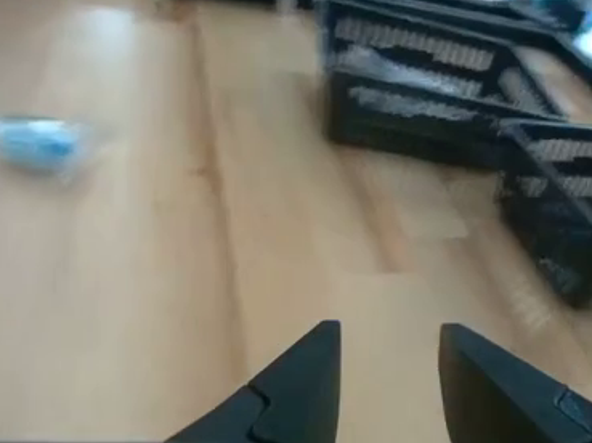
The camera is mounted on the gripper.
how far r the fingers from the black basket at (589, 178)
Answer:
11.0 inches
